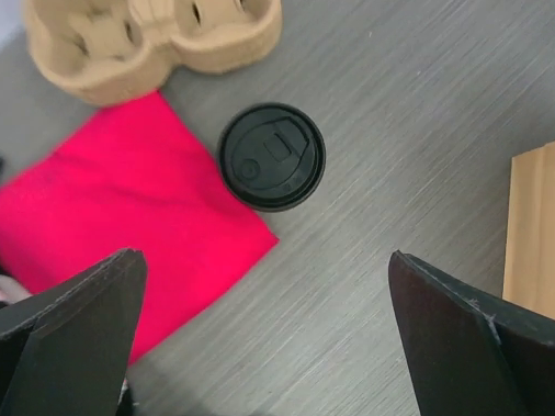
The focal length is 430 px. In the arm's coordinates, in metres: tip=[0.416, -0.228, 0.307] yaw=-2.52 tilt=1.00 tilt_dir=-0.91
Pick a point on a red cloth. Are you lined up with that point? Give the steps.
Red cloth: at (133, 182)
Where the gripper would land if it went straight down: (288, 258)
Gap right in the image ~ -0.151 m
Gap up in the image ~ 0.074 m
Image right, in the arm's axes = (cos(yaw), sin(yaw)) = (cos(-2.52), sin(-2.52)) = (-0.813, -0.582)
Image up, in the arm's axes = (-sin(yaw), cos(yaw)) = (0.582, -0.813)
Move = gap right * image right + gap up * image up = -0.151 * (-0.813, -0.582) + 0.074 * (0.582, -0.813) = (0.166, 0.028) m
Target = tip + move = (0.416, -0.228) + (0.166, 0.028) = (0.582, -0.200) m
Length of the move = sqrt(0.166**2 + 0.028**2) = 0.168 m
Lined up (within 0.02 m)? 0.168 >= 0.02, so no
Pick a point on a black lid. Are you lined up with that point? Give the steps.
Black lid: at (271, 155)
Where the gripper would land if it went straight down: (288, 258)
Gap right in the image ~ -0.010 m
Gap up in the image ~ 0.080 m
Image right, in the arm's axes = (cos(yaw), sin(yaw)) = (cos(-2.52), sin(-2.52)) = (-0.813, -0.582)
Image up, in the arm's axes = (-sin(yaw), cos(yaw)) = (0.582, -0.813)
Move = gap right * image right + gap up * image up = -0.010 * (-0.813, -0.582) + 0.080 * (0.582, -0.813) = (0.055, -0.059) m
Target = tip + move = (0.416, -0.228) + (0.055, -0.059) = (0.471, -0.287) m
Length of the move = sqrt(0.055**2 + (-0.059)**2) = 0.081 m
Lined up (within 0.02 m)? 0.081 >= 0.02, so no
